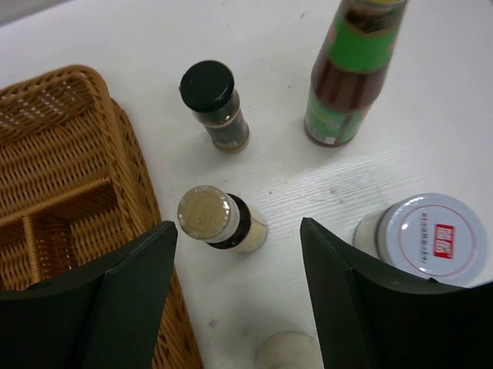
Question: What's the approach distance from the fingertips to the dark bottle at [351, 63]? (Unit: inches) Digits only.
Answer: 3.6

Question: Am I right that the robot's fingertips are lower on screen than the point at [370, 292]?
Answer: no

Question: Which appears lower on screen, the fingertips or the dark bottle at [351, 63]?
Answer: the fingertips

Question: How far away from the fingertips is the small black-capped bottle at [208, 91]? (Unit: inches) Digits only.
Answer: 4.5

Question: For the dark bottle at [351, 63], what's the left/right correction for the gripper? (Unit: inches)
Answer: 2.7 to the right

